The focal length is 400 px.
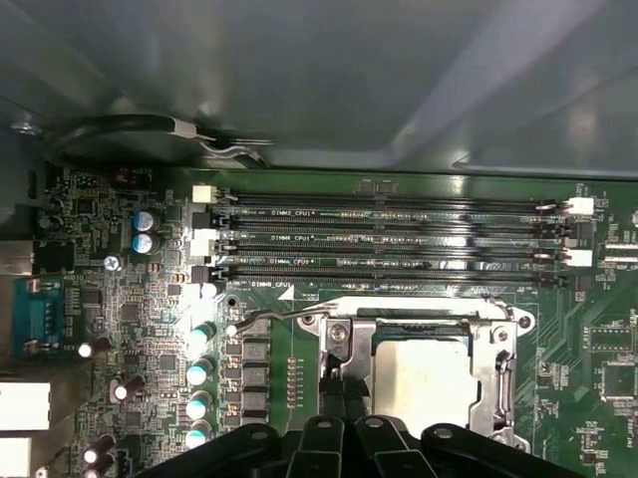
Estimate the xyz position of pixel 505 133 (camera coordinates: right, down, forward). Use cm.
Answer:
(5.5, -3.2, 11.5)

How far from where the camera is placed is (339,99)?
0.096m

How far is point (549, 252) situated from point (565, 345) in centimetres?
4.4

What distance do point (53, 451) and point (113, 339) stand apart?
46mm

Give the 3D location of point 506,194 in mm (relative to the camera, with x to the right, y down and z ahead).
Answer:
(81, -21, 169)

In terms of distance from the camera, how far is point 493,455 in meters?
0.097

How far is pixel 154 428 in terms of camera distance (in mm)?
167

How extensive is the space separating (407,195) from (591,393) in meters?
0.122

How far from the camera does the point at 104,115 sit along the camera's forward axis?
108mm

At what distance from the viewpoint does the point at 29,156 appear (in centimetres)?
11.9

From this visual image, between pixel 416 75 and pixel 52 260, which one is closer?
pixel 416 75

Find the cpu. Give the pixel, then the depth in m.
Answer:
(420, 383), 0.163 m

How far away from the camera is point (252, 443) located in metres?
0.104

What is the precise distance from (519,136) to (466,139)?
15 millimetres

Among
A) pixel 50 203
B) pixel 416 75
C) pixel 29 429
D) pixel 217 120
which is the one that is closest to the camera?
pixel 416 75

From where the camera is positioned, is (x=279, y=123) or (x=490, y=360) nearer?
(x=279, y=123)

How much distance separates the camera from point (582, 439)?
174 millimetres

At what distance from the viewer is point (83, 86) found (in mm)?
90
